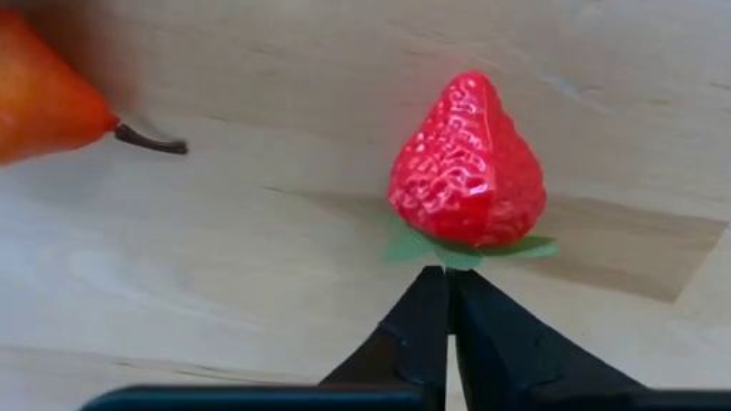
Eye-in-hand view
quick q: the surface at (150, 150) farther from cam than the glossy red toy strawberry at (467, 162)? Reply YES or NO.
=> YES
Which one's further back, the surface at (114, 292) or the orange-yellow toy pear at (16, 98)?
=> the surface at (114, 292)
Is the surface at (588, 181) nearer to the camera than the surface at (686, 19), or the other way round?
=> the surface at (686, 19)
